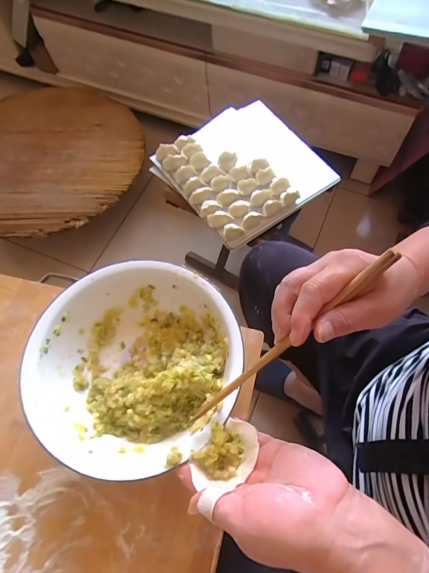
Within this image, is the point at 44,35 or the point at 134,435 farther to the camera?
the point at 44,35

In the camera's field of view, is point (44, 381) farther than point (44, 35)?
No

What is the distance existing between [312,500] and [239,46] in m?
1.08

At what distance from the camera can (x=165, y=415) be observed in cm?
35.5

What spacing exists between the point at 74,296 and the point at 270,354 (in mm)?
239

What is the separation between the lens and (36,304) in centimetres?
47.0

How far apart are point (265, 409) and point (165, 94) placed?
3.415ft

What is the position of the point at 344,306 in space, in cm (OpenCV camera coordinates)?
(10.7, 1.8, 26.2)

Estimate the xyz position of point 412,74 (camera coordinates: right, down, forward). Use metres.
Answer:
(0.525, -0.551, 0.864)

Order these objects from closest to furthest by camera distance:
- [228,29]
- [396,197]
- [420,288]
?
1. [420,288]
2. [228,29]
3. [396,197]

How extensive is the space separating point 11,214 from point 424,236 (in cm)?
99.1

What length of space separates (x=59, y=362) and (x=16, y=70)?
55.48 inches

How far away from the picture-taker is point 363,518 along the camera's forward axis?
0.22 meters

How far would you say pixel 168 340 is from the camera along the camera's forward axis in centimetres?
42.2

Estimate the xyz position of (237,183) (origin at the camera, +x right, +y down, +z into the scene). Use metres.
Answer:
(0.053, -0.208, 0.701)

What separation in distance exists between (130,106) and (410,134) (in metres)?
0.92

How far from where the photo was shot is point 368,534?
0.697ft

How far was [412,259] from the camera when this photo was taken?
0.963ft

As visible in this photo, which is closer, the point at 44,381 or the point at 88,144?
the point at 44,381

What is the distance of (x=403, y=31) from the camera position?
0.71m

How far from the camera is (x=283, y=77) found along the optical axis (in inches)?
38.75

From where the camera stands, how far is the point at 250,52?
3.094 ft

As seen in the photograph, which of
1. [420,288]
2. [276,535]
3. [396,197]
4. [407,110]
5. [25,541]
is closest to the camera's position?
[276,535]
